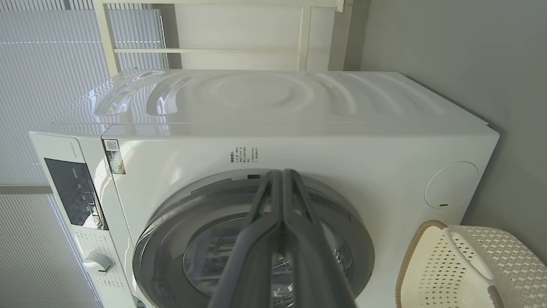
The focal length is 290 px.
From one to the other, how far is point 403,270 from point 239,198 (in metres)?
0.408

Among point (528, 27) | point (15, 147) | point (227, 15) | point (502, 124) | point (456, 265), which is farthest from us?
point (15, 147)

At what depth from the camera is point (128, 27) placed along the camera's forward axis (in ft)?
3.539

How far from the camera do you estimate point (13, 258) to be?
176.8 centimetres

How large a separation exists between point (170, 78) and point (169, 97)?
0.107 m

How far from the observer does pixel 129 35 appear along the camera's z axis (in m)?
1.093

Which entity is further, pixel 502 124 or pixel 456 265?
pixel 456 265

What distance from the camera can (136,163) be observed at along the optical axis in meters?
0.441

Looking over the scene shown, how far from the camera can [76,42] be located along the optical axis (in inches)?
44.39

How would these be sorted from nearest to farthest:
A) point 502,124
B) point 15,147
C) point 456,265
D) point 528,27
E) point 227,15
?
point 528,27 → point 502,124 → point 456,265 → point 227,15 → point 15,147

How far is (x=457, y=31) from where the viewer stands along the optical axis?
59.4 centimetres

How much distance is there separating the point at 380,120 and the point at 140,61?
1.035 metres

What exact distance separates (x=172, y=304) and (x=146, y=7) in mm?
1013

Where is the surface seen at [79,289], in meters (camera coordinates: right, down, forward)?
(-1.308, 0.912, 1.957)

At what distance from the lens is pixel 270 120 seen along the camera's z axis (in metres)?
0.469

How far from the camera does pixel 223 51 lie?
1124mm

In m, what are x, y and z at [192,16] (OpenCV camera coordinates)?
(-0.315, -0.531, 1.068)

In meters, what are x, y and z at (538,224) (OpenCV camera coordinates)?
(0.413, 0.111, 0.443)

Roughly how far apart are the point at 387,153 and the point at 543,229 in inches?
10.26

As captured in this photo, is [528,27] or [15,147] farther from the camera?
[15,147]

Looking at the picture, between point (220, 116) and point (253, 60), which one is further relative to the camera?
point (253, 60)

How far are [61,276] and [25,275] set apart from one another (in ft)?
0.747

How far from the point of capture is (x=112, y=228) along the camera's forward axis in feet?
1.706
